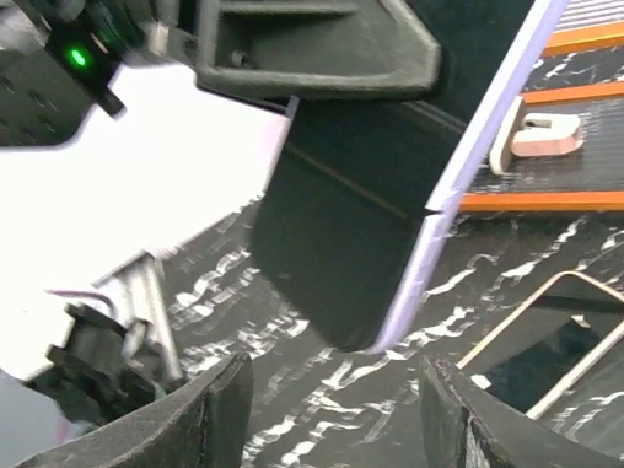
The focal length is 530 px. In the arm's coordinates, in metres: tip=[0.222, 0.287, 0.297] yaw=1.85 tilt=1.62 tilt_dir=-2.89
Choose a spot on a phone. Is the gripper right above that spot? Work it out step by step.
Phone: at (568, 324)
Where the gripper would land: below the image
Gap right in the image ≈ 0.082 m
Gap up in the image ≈ 0.193 m
Image right, in the arm's axes = (cos(yaw), sin(yaw)) = (cos(1.85), sin(1.85)) = (-0.276, 0.961)
Image up, in the arm's axes = (-sin(yaw), cos(yaw)) = (-0.961, -0.276)
Move = gap right * image right + gap up * image up = 0.082 * (-0.276, 0.961) + 0.193 * (-0.961, -0.276) = (-0.208, 0.026) m
Target = tip + move = (0.222, 0.287) + (-0.208, 0.026) = (0.014, 0.313) m
Distance to move = sqrt((-0.208)^2 + 0.026^2) = 0.210 m
Lined up (within 0.02 m)? 0.210 >= 0.02, so no
